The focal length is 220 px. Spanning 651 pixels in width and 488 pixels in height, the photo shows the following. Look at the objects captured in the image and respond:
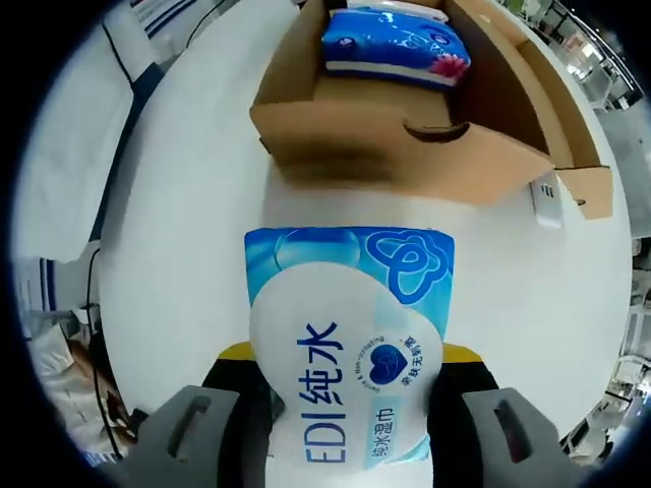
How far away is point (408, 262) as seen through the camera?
0.230ft

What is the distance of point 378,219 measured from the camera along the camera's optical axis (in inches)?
6.27

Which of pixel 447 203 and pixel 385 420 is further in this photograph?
pixel 447 203

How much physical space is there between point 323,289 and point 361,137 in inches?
2.75

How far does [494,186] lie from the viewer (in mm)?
114

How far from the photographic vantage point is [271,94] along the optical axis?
0.081 meters

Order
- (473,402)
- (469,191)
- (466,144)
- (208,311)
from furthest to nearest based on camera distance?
(208,311) → (469,191) → (466,144) → (473,402)

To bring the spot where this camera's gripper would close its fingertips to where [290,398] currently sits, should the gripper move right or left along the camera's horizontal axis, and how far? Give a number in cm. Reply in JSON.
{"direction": "left", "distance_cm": 2.9}

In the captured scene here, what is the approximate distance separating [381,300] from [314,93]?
0.644 ft

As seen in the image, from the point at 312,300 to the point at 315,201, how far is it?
0.353 ft

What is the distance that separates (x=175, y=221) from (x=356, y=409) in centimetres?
21.1

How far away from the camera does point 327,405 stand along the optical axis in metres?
0.064

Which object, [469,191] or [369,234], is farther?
[469,191]

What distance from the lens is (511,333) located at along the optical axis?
0.149m

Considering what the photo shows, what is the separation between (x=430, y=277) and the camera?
0.231 ft

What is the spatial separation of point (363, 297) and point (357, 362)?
23 millimetres

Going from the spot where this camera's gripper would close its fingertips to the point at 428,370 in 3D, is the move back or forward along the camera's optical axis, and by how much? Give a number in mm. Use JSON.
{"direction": "back", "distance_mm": 59}

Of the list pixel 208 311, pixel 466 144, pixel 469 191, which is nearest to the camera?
pixel 466 144

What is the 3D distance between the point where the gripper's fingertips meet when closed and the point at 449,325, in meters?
0.083

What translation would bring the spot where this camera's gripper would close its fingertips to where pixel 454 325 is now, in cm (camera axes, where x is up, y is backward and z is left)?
(-0.8, -2.3, -8.5)

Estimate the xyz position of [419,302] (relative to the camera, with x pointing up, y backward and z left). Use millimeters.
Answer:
(-19, -70, -29)

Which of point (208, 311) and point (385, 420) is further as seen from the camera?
point (208, 311)

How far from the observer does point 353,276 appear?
0.069 metres

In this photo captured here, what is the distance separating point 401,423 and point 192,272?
0.188 meters

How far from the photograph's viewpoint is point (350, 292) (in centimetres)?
6.8

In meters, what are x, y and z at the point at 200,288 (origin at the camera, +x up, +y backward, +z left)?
(-0.034, -0.157, 0.119)

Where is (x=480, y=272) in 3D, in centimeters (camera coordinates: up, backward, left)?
(-2.1, -15.6, -12.3)
